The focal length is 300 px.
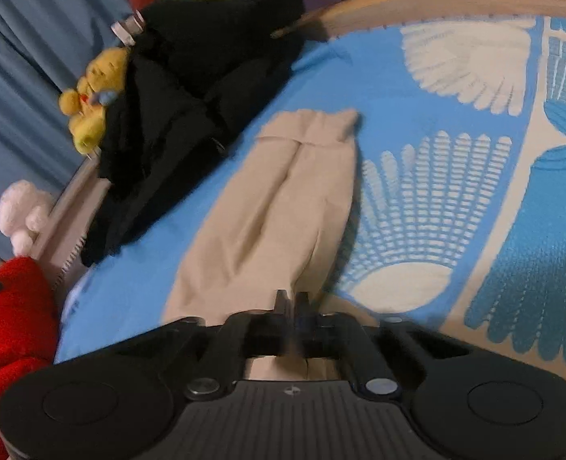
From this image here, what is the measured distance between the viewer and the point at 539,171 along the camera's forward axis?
13.8 cm

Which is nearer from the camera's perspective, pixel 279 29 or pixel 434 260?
pixel 434 260

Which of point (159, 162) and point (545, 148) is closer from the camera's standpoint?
point (545, 148)

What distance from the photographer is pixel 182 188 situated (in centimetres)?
43.4

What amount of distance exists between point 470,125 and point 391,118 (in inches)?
3.11

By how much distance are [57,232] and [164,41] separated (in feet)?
2.439

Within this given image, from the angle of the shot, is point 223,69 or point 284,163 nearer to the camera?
point 284,163

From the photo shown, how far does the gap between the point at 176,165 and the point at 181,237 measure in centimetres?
10.5

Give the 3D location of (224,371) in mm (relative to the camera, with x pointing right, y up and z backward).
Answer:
(-14, -32, -63)

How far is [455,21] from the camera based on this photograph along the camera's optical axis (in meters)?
0.258

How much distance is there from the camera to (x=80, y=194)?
811 millimetres

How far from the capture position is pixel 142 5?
2.420ft

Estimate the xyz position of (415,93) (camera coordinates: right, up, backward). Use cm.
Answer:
(12.6, 13.1, -24.9)

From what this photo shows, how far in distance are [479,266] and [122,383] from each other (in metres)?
0.169

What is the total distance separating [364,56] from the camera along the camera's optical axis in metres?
0.344

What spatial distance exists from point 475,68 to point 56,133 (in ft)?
5.641

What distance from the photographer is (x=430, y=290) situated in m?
0.154

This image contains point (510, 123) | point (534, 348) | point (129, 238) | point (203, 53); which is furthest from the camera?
point (129, 238)

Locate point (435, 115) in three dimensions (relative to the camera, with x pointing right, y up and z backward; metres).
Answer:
(0.128, 0.097, -0.220)

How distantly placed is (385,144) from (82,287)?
714mm

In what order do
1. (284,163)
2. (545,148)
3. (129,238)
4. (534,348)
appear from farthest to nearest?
(129,238)
(284,163)
(545,148)
(534,348)

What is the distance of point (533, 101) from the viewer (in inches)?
6.23

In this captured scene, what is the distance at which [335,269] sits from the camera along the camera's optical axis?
0.676 ft
